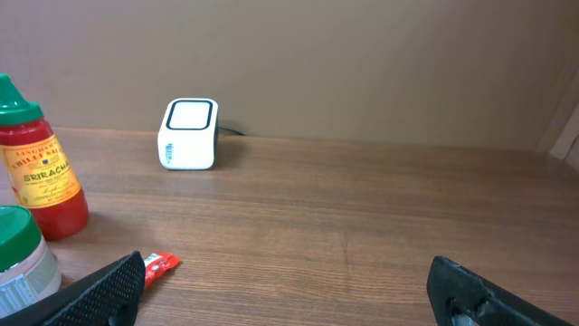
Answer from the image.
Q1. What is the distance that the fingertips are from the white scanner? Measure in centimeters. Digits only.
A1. 42.2

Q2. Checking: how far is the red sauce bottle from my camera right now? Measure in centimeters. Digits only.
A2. 30.9

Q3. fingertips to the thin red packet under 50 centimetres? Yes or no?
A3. yes

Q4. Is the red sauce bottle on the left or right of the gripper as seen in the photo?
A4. left

